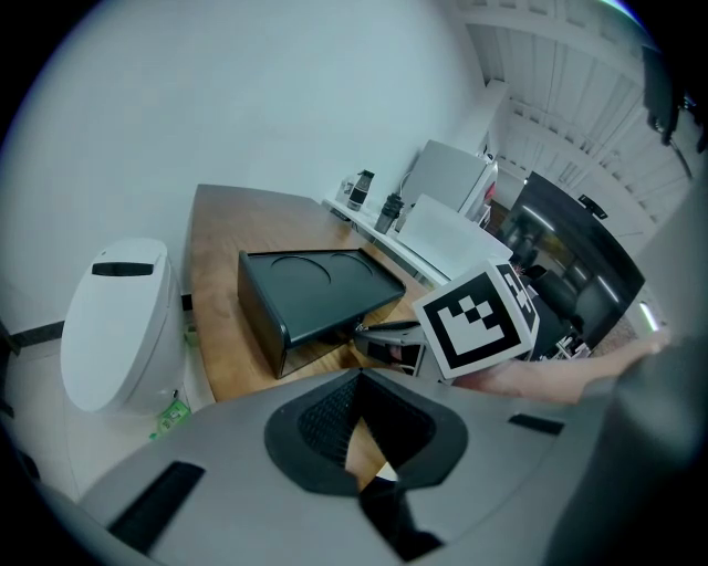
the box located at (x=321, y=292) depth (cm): 21
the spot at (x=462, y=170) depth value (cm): 88
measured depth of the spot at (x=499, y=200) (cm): 310
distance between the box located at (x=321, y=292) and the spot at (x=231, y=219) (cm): 39
